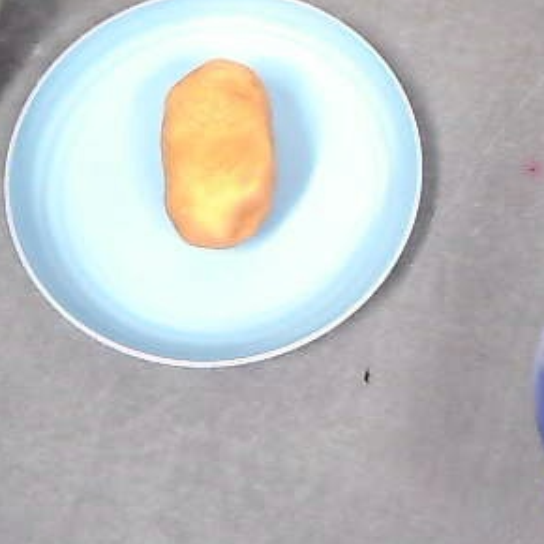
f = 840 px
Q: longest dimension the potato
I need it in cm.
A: roughly 8.8 cm
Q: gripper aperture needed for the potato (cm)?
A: roughly 5.1 cm
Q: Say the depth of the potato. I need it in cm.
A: roughly 36.8 cm
